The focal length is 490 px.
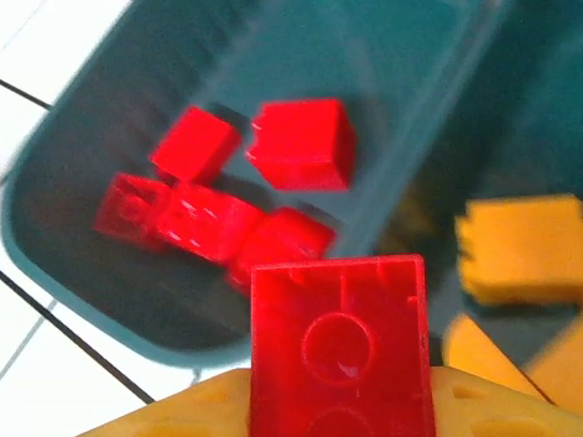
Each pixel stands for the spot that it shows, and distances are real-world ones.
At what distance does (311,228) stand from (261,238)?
0.023 m

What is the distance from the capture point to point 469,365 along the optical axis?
160mm

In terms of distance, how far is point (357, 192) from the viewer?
23.3 centimetres

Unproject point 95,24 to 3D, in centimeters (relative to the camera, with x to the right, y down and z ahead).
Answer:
(-14.1, -14.1, 36.3)

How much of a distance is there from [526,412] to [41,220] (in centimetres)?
21.9

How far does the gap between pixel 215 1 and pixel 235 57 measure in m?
0.032

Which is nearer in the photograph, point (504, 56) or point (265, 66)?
point (504, 56)

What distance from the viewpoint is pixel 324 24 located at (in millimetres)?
282

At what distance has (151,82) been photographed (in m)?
0.265

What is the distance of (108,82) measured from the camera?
247mm

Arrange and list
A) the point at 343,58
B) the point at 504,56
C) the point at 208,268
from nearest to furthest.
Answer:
the point at 504,56 → the point at 208,268 → the point at 343,58

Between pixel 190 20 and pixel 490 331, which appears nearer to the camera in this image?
pixel 490 331

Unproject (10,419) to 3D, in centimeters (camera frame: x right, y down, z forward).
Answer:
(-14.0, 10.0, 25.5)

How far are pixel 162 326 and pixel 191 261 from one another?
5.5 cm

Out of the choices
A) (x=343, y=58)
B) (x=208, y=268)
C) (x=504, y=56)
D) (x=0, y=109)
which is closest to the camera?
(x=504, y=56)

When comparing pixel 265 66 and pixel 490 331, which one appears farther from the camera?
pixel 265 66

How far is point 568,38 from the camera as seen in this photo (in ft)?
0.705

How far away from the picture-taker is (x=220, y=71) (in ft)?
0.957

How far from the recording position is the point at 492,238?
0.566ft

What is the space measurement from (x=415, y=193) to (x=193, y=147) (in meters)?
0.137

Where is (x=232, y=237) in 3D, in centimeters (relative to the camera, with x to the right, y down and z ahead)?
(-2.7, 0.8, 22.6)

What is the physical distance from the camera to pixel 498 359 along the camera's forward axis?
0.518 feet

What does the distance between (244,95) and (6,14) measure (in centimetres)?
25.6
